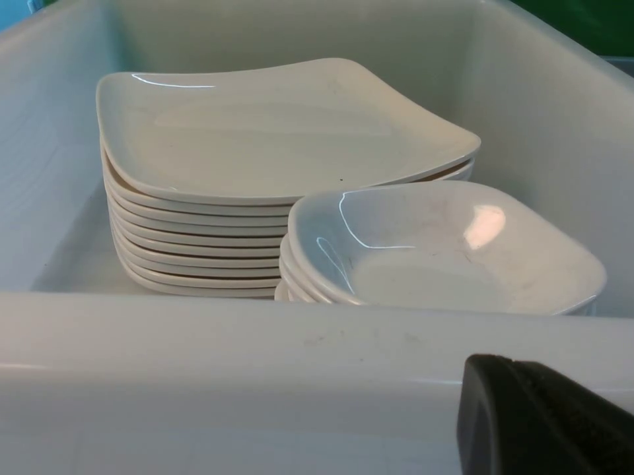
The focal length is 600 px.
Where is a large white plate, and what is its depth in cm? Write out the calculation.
Location: (268, 136)
Edges: (105, 145), (447, 122)
Size in pixels = √((447 − 105)² + (145 − 122)²) = 343 px
Real size ≈ 24.6 cm
Depth = focal length × real size ÷ size in pixels = 600 × 24.6 ÷ 343 = 43.0 cm
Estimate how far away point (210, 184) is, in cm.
40.2
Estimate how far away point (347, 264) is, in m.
0.302
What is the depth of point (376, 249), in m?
0.311
